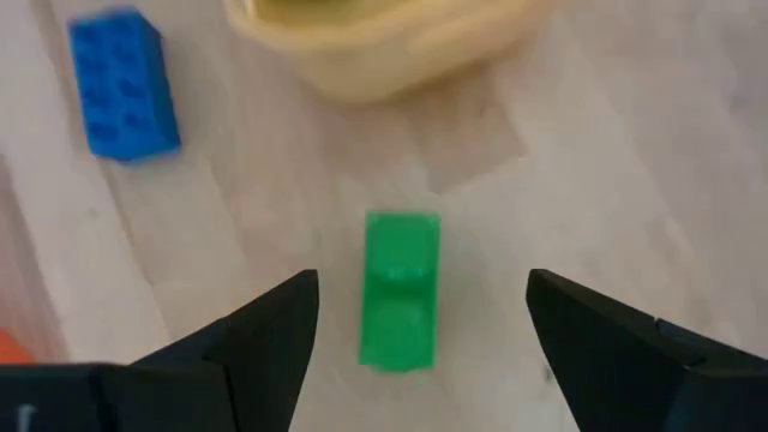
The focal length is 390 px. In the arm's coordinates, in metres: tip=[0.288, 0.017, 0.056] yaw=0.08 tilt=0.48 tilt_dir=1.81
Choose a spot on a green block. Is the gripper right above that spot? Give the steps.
Green block: pixel (402, 288)
Going straight down, the gripper lands at: (421, 278)
Offset right in the image: about -0.008 m
Offset up in the image: about -0.003 m
Image right, in the arm's axes = (cos(yaw), sin(yaw)) = (cos(0.08), sin(0.08)) = (0.997, 0.080)
Image up, in the arm's axes = (-sin(yaw), cos(yaw)) = (-0.080, 0.997)
Move = offset right * image right + offset up * image up = -0.008 * (0.997, 0.080) + (-0.003) * (-0.080, 0.997) = (-0.008, -0.004) m
Goal = tip + move = (0.288, 0.017) + (-0.008, -0.004) = (0.280, 0.013) m
Distance to move = sqrt((-0.008)^2 + (-0.004)^2) = 0.009 m
Lined up (within 0.02 m)? 0.009 < 0.02, so yes
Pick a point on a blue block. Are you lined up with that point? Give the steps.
Blue block: pixel (123, 83)
Going straight down, the gripper lands at: (421, 278)
Offset right in the image: about -0.128 m
Offset up in the image: about 0.082 m
Image right, in the arm's axes = (cos(yaw), sin(yaw)) = (cos(0.08), sin(0.08)) = (0.997, 0.080)
Image up, in the arm's axes = (-sin(yaw), cos(yaw)) = (-0.080, 0.997)
Move = offset right * image right + offset up * image up = -0.128 * (0.997, 0.080) + 0.082 * (-0.080, 0.997) = (-0.134, 0.072) m
Goal = tip + move = (0.288, 0.017) + (-0.134, 0.072) = (0.154, 0.089) m
Distance to move = sqrt((-0.134)^2 + 0.072^2) = 0.152 m
Lined up (within 0.02 m)? 0.152 >= 0.02, so no
